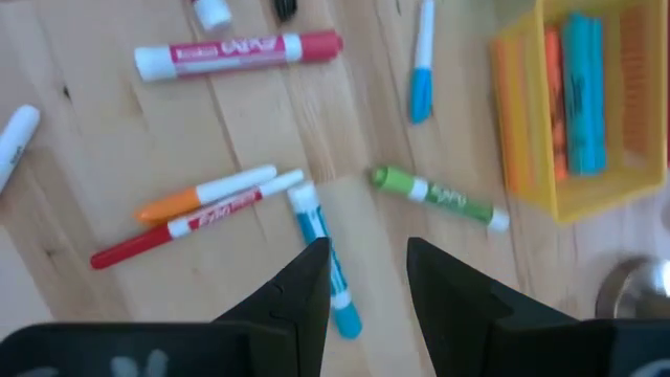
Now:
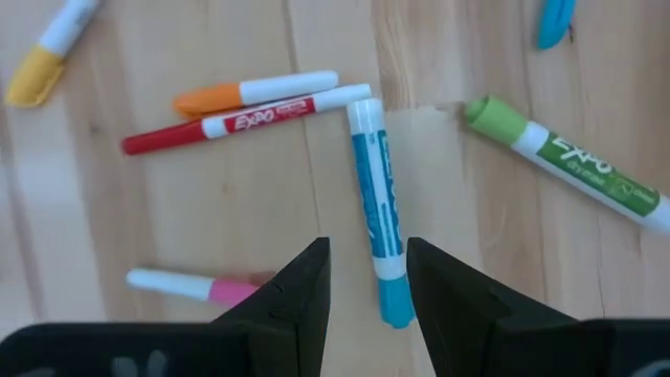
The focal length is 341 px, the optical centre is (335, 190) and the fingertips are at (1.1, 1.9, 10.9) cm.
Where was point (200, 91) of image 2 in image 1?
[161, 200]
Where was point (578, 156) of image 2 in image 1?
[447, 196]
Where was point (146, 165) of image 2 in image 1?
[116, 274]
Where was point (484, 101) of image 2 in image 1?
[385, 170]
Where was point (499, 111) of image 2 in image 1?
[396, 175]
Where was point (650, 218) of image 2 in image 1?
[490, 224]
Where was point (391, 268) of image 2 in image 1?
[341, 301]
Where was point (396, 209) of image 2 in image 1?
[337, 259]
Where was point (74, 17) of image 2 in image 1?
[10, 156]
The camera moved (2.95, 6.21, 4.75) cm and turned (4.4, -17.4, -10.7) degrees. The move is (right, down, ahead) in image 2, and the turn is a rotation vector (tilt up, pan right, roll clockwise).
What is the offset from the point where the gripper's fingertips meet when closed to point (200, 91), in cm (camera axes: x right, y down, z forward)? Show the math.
Match in image 1: (161, 200)
Lens distortion: small
Corrected for the turn = (161, 200) rotated by (-4.4, 17.4, 10.7) degrees = (275, 204)
Disparity in y = 204 - 91 = 113 px
Pixels from centre = 204 - 190 = 14 px
Depth = (focal length * move down - pixels from centre * move ahead) / disparity = (341 * 6.21 - 14 * 4.75) / 113 = (2117.61 - 66.5) / 113 = 2051.11 / 113 = 18.2 cm
Right of the camera = (x - centre x) * depth / focal length = (200 - 335) * 18.2 / 341 = -7.2 cm
Down from the camera = (y - centre y) * depth / focal length = (91 - 190) * 18.2 / 341 = -5.3 cm
From the fingertips = (right, down, depth) - fingertips = (-7.2, -5.3, 18.2) - (1.1, 1.9, 10.9) = (-8.3, -7.2, 7.3) cm
If I closed now, would that point be between the fingertips? no
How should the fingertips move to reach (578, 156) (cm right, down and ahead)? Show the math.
Match in image 1: (447, 196)
Lens distortion: small
Corrected for the turn = (447, 196) rotated by (-4.4, 17.4, 10.7) degrees = (573, 261)
Disparity in y = 261 - 156 = 105 px
Pixels from centre = 261 - 190 = 71 px
Depth = (focal length * move down - pixels from centre * move ahead) / disparity = (341 * 6.21 - 71 * 4.75) / 105 = (2117.61 - 337.25) / 105 = 1780.36 / 105 = 17.0 cm
Right of the camera = (x - centre x) * depth / focal length = (578 - 335) * 17.0 / 341 = 12.1 cm
Down from the camera = (y - centre y) * depth / focal length = (156 - 190) * 17.0 / 341 = -1.7 cm
From the fingertips = (right, down, depth) - fingertips = (12.1, -1.7, 17.0) - (1.1, 1.9, 10.9) = (11.0, -3.6, 6.1) cm
If I closed now, would that point be between the fingertips? no
